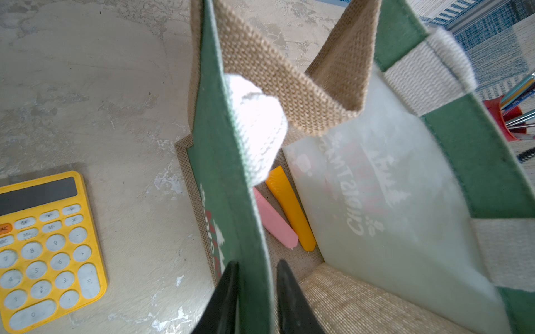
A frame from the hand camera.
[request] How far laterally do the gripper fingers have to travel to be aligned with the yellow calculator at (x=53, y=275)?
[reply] For the yellow calculator at (x=53, y=275): 21.6 cm to the left.
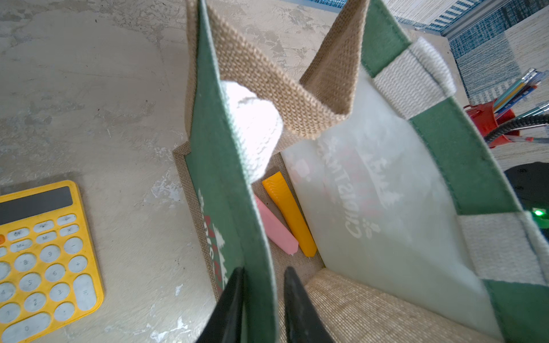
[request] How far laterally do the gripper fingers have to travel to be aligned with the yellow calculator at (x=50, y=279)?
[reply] For the yellow calculator at (x=50, y=279): 22.3 cm to the left.
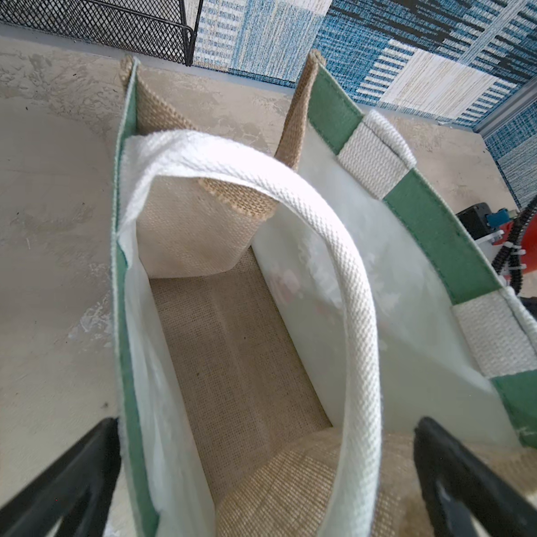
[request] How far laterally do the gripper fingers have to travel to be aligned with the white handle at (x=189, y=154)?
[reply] For the white handle at (x=189, y=154): 2.8 cm to the left.
